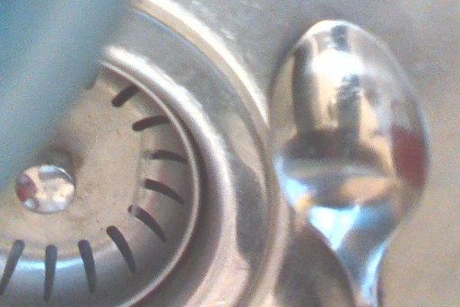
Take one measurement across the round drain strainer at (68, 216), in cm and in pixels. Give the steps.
True size ≈ 4.7 cm
Endpoints: (21, 175), (151, 290)
Size in pixels = √((151 − 21)² + (290 − 175)²) = 174 px
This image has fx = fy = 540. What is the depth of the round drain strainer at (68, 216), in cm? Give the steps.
Distance = focal length × true size ÷ size in pixels = 540 × 4.7 ÷ 174 = 14.6 cm
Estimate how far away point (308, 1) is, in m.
0.123
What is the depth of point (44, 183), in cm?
14.8
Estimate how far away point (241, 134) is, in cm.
13.3
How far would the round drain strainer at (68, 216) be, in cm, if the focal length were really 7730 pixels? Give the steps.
Distance = focal length × true size ÷ size in pixels = 7730 × 4.7 ÷ 174 = 208.8 cm
